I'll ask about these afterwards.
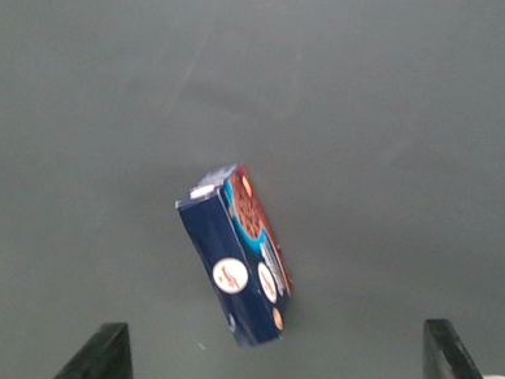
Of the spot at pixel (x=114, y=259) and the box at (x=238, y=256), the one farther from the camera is the spot at pixel (x=114, y=259).
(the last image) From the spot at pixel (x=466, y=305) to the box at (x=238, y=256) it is 29.4 centimetres.
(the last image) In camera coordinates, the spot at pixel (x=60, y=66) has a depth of 56.0 centimetres.
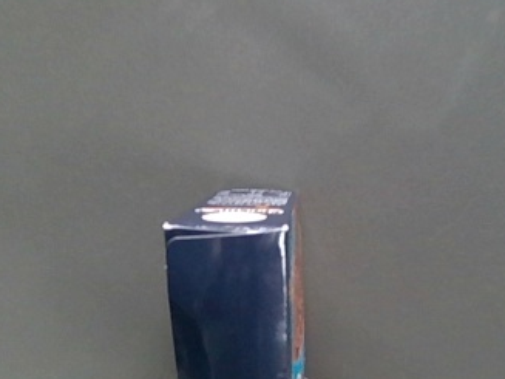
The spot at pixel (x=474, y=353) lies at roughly 31.0 centimetres from the camera.
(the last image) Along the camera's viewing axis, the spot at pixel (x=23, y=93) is 31.6 centimetres out.
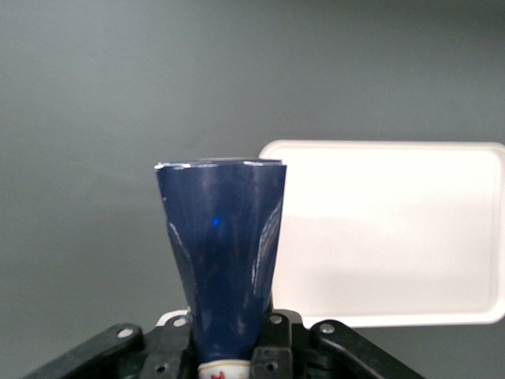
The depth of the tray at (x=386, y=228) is 43.9 centimetres.
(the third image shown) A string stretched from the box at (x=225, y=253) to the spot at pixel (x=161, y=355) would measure 3.5 centimetres.
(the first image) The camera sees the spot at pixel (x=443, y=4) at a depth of 48.8 centimetres.
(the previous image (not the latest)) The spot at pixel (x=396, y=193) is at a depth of 30.5 centimetres.
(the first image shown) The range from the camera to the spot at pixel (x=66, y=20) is 54.5 centimetres.
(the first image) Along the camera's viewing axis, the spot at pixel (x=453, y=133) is 52.2 centimetres out.
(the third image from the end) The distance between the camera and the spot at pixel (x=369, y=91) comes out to 52.5 centimetres.
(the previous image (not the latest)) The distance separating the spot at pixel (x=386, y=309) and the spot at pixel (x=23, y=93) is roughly 21.7 centimetres.
